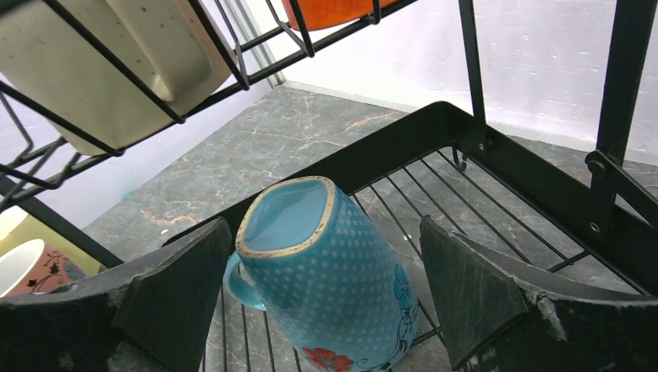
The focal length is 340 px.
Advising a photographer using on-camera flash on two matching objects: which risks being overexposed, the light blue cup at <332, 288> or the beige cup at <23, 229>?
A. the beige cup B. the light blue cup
B.
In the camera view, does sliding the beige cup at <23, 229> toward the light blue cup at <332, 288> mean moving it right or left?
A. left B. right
B.
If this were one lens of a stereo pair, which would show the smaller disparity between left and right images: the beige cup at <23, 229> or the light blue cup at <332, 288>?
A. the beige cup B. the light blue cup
A.
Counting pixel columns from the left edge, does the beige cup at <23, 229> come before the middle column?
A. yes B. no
A.
